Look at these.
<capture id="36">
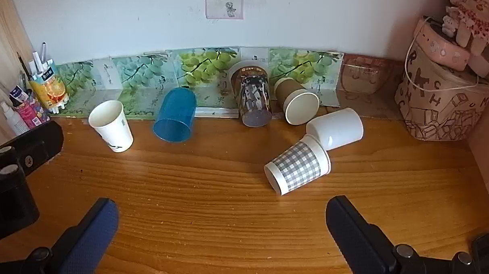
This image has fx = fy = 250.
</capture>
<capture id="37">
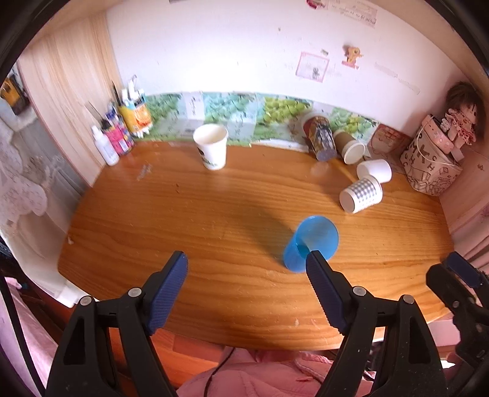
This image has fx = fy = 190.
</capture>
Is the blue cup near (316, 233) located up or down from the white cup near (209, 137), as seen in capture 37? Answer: down
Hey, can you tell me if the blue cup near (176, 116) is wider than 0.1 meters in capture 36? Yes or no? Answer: no
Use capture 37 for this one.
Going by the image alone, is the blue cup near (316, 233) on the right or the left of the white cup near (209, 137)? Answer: right
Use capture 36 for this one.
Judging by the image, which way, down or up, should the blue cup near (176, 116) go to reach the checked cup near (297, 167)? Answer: down
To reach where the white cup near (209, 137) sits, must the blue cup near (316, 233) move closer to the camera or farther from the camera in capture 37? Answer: farther
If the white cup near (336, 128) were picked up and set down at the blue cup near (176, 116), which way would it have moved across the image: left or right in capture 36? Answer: left
